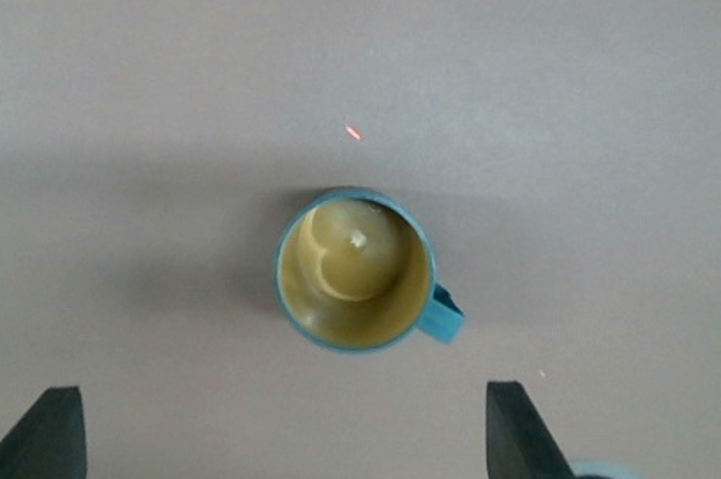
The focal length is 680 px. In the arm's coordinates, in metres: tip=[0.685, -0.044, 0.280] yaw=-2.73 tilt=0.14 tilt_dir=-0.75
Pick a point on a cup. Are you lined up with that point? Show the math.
Cup: at (355, 263)
Spot straight below the gripper: (333, 249)
Error right in the picture ≈ 0.013 m
Error up in the picture ≈ -0.009 m
Picture right, in the arm's axes = (cos(yaw), sin(yaw)) = (cos(-2.73), sin(-2.73)) = (-0.916, -0.400)
Picture up, in the arm's axes = (-sin(yaw), cos(yaw)) = (0.400, -0.916)
Move = error right × picture right + error up × picture up = 0.013 × (-0.916, -0.400) + (-0.009) × (0.400, -0.916) = (-0.016, 0.003) m
Goal = tip + move = (0.685, -0.044) + (-0.016, 0.003) = (0.669, -0.041) m
Length of the move = √((-0.016)² + 0.003²) = 0.016 m
Lined up (within 0.02 m)? 0.016 < 0.02, so yes
